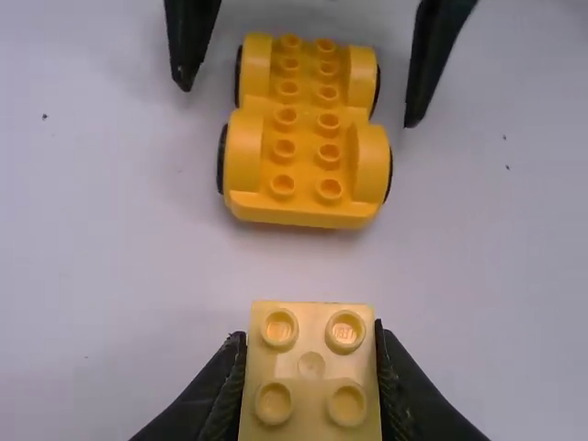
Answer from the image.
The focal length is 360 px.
Query: Find the distance between the spot at (548, 203) and the camera.
Result: about 16.2 centimeters
Query: Find the distance between the spot at (48, 383) and the camera.
Result: about 10.1 centimeters
Query: Find the distance between the spot at (360, 214) and the camera.
Result: about 12.1 centimeters
Query: Find the distance between the spot at (252, 60) and the camera.
Result: about 14.2 centimeters
